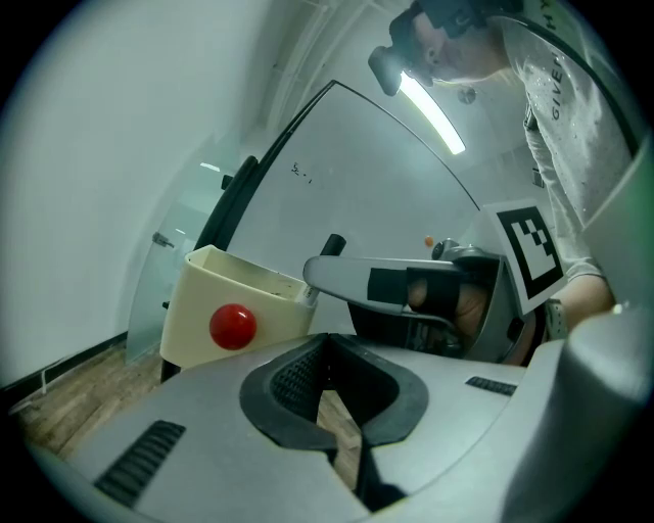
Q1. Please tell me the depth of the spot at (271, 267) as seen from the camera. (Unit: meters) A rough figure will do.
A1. 0.22 m

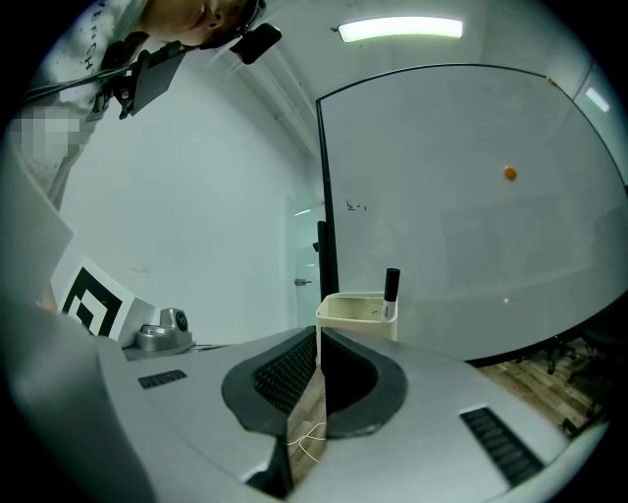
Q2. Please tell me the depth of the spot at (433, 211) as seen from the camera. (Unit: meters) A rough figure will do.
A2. 0.25 m

